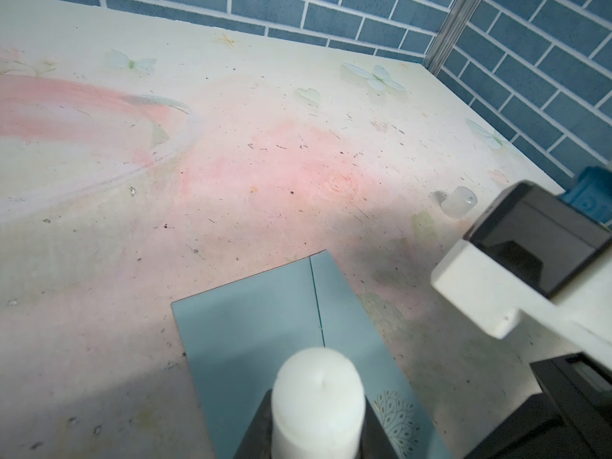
### What's the camera's distance to point x=168, y=343?
It's 13.4 centimeters away.

### Find the depth of point x=453, y=142.
40.9 centimeters, roughly.

### How far is point x=115, y=142 from where the picture was taken?
Close to 21.0 centimeters.

### depth of point x=349, y=378
Roughly 7.0 centimeters.

